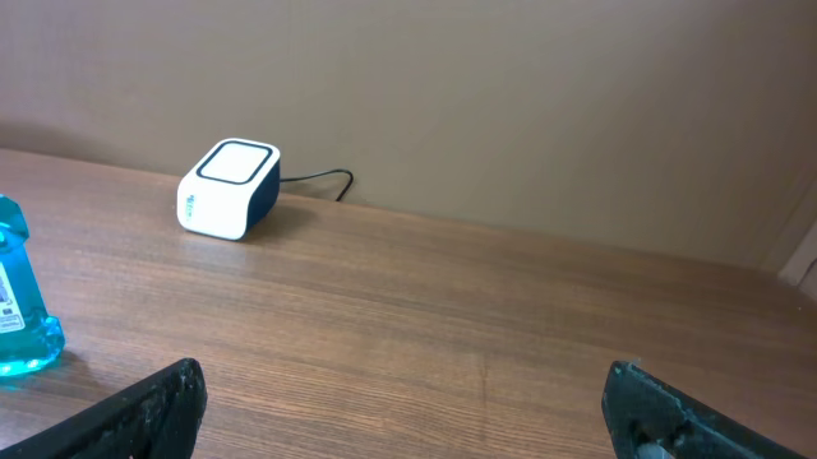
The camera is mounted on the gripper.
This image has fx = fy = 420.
How far sideways must you move the gripper to be aligned with the bottle (mm)?
259 mm to the left
How far must I push the gripper forward so the fingertips line up with the bottle (mm)?
Approximately 153 mm
